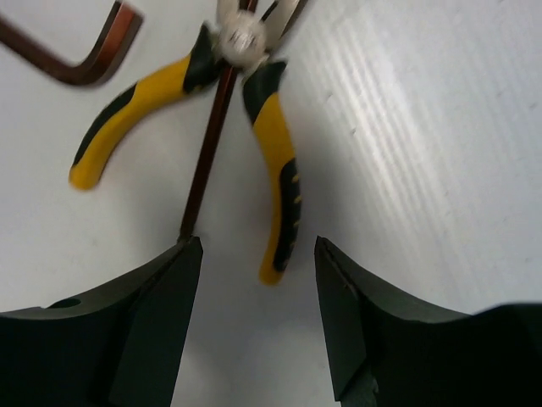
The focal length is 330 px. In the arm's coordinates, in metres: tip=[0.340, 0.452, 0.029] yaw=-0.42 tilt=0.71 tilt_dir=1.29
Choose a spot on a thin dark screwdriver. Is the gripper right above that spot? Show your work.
Thin dark screwdriver: at (212, 127)
Going straight down, the gripper lands at: (260, 240)
Error right in the picture ≈ -0.020 m
Error up in the picture ≈ 0.052 m
Picture right, in the arm's axes = (cos(yaw), sin(yaw)) = (cos(-0.42), sin(-0.42)) = (0.913, -0.408)
Picture up, in the arm's axes = (-sin(yaw), cos(yaw)) = (0.408, 0.913)
Move = error right · picture right + error up · picture up = -0.020 · (0.913, -0.408) + 0.052 · (0.408, 0.913) = (0.003, 0.056) m
Goal = tip + move = (0.340, 0.452) + (0.003, 0.056) = (0.343, 0.508) m
Distance to move = √(0.003² + 0.056²) = 0.056 m
Lined up (within 0.02 m)? 0.056 ≥ 0.02, so no
